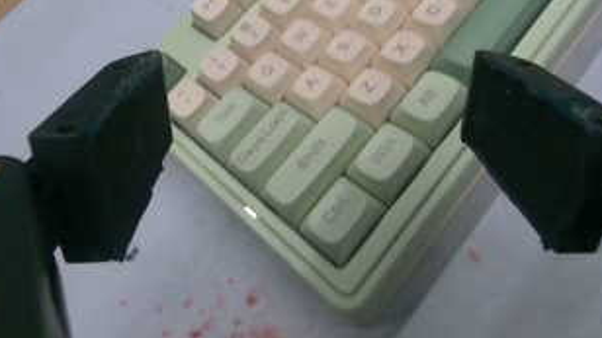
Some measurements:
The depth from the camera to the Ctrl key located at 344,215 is 12.4 cm.
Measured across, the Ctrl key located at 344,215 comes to 2.2 cm.
